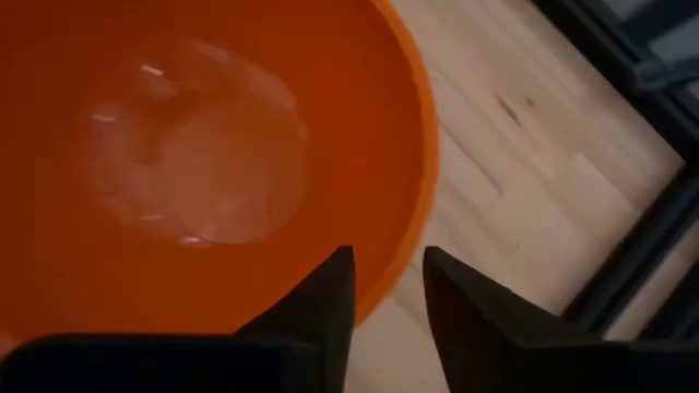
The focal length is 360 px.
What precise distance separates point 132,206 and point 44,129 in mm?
58

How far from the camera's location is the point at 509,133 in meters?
0.27

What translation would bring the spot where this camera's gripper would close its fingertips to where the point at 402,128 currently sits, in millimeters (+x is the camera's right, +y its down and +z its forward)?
(14, -53, 66)

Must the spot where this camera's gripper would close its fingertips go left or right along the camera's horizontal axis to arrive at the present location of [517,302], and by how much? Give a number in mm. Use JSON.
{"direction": "right", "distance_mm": 22}

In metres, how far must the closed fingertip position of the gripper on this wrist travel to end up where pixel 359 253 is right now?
0.06

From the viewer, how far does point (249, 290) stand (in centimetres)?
19.3

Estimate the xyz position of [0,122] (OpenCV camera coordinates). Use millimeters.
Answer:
(-168, -36, 169)

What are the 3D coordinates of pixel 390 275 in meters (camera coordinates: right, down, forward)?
(0.016, 0.033, 0.150)

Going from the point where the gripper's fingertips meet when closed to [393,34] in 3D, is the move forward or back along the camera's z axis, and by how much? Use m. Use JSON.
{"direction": "forward", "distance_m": 0.053}

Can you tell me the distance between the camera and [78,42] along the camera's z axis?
0.18 m

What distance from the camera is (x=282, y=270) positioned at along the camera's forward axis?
0.20m

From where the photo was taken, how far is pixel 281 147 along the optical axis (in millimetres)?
228

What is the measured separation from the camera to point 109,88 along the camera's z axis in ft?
0.67

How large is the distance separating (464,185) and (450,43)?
0.11 m

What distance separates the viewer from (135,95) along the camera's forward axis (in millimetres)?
211

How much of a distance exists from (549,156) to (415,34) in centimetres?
13.6

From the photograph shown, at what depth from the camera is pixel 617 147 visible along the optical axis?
0.28 metres

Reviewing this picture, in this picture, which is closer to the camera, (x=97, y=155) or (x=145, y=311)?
(x=145, y=311)

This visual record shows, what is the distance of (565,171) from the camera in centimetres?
26.7

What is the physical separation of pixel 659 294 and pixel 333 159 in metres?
0.26

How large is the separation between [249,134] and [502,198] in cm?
18.3

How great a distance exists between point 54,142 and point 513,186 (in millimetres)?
289

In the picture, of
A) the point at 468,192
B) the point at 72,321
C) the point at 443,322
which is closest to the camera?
the point at 443,322

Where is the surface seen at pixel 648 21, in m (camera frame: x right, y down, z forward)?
(0.227, -0.136, 0.270)

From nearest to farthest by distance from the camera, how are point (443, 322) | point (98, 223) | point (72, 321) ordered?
point (443, 322) < point (72, 321) < point (98, 223)

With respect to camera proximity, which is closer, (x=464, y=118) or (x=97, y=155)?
(x=97, y=155)

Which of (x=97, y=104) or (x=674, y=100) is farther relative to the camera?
(x=674, y=100)
